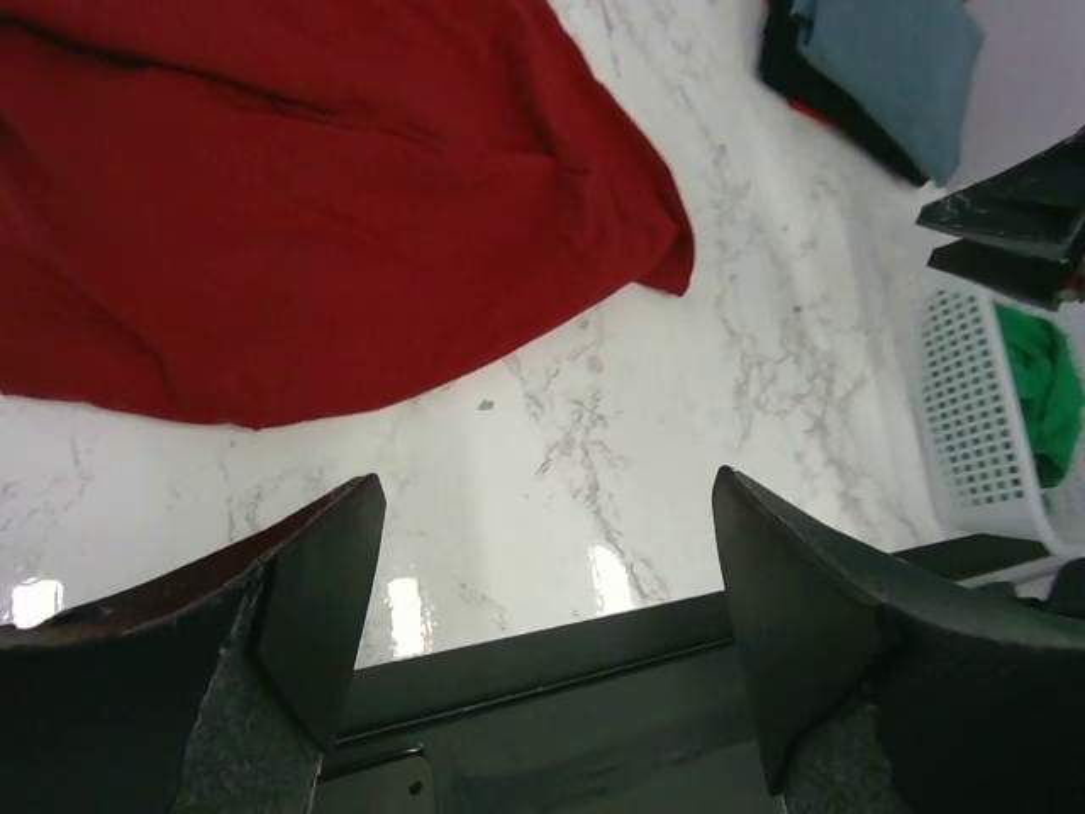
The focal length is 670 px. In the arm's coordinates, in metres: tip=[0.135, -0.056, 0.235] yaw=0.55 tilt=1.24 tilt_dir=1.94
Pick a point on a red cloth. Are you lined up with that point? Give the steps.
Red cloth: pixel (283, 211)
Spot straight below the gripper: (338, 570)
Gap right in the picture ≈ -0.050 m
Gap up in the picture ≈ 0.192 m
Picture right, in the arm's axes = (cos(yaw), sin(yaw)) = (cos(0.55), sin(0.55)) = (0.853, 0.523)
Picture up, in the arm's axes = (-sin(yaw), cos(yaw)) = (-0.523, 0.853)
Move = gap right * picture right + gap up * picture up = -0.050 * (0.853, 0.523) + 0.192 * (-0.523, 0.853) = (-0.143, 0.138) m
Goal = tip + move = (0.135, -0.056) + (-0.143, 0.138) = (-0.008, 0.082) m
Length of the move = sqrt((-0.143)^2 + 0.138^2) = 0.199 m
Lined up (within 0.02 m)? 0.199 >= 0.02, so no
